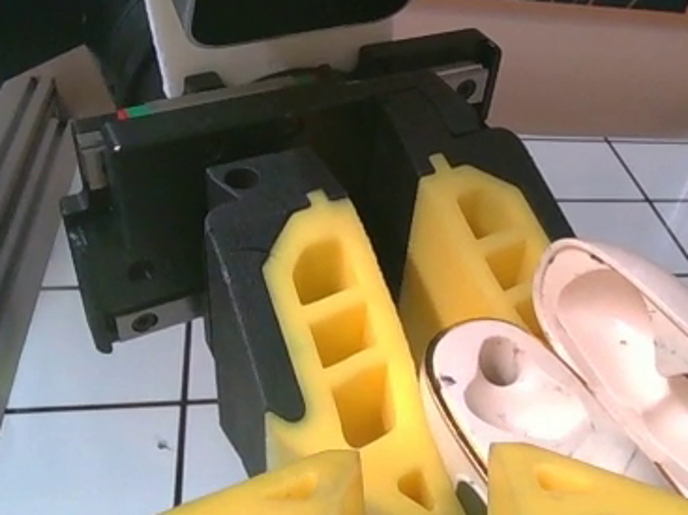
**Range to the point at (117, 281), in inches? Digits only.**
6.3

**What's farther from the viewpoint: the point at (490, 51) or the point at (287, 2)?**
point at (490, 51)

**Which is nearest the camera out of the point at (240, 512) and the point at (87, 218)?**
point at (240, 512)

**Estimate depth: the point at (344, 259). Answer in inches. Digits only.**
5.0

